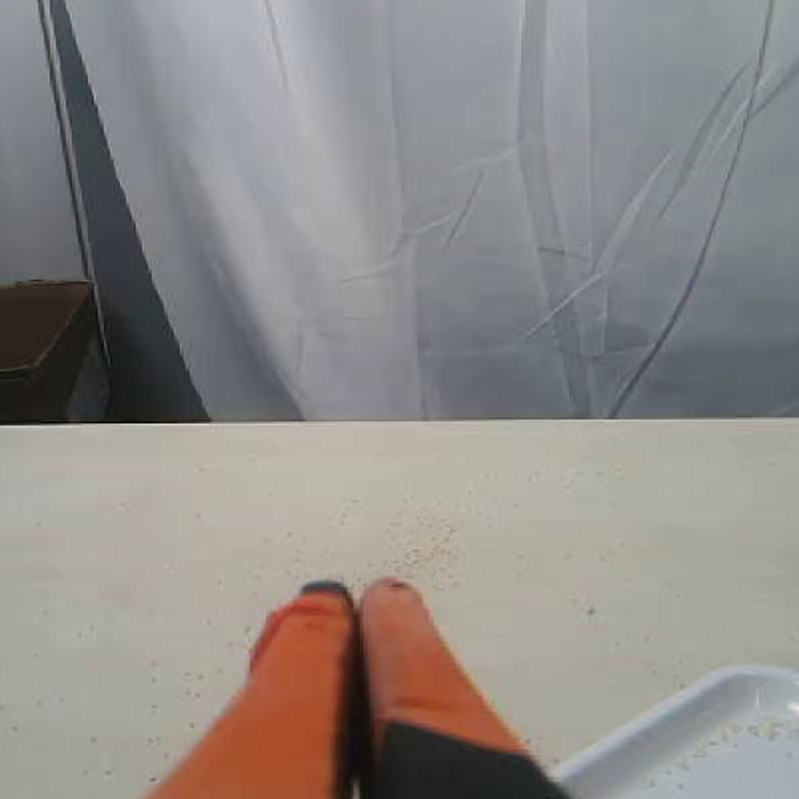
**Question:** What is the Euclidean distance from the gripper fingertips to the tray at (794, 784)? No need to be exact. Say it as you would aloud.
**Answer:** thirty-four centimetres

